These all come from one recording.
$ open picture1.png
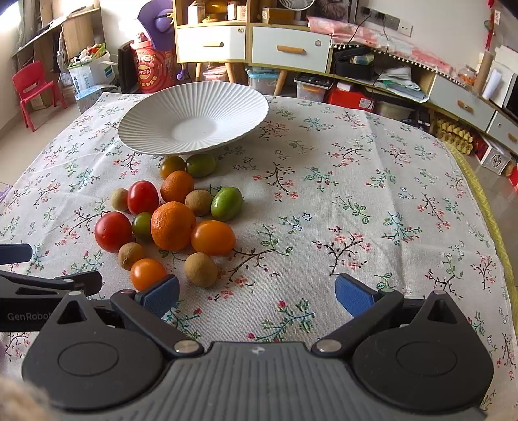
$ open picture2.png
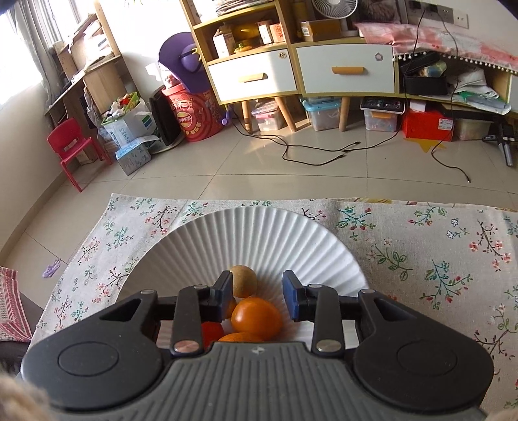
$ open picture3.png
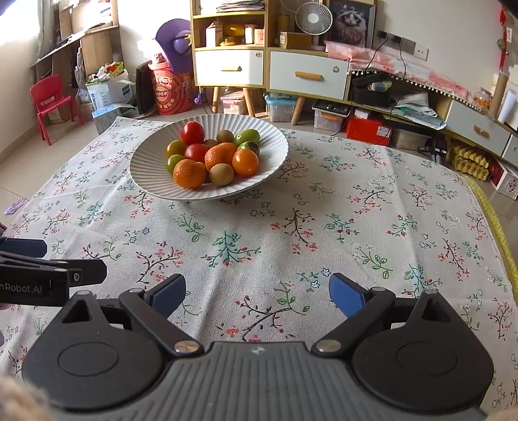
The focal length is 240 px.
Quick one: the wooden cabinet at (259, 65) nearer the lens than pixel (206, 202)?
no
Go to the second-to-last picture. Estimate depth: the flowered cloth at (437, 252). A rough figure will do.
about 172 mm
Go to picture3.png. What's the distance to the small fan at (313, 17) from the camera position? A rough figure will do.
about 815 mm
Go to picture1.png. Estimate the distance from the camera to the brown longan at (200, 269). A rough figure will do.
about 178 mm
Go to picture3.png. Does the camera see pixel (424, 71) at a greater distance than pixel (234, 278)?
yes
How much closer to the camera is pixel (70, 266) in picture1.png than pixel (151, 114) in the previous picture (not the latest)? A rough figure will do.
1040 mm
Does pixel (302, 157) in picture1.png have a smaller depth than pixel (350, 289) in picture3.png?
no
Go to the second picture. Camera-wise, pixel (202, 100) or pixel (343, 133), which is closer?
pixel (343, 133)
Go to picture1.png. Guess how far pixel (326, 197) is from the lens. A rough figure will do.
about 252 mm
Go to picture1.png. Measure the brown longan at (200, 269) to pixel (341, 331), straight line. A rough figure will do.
about 136 mm
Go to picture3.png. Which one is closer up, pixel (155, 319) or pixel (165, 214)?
pixel (155, 319)
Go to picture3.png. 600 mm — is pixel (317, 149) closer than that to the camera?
yes
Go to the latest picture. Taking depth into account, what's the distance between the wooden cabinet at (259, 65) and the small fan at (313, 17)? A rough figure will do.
about 374 mm
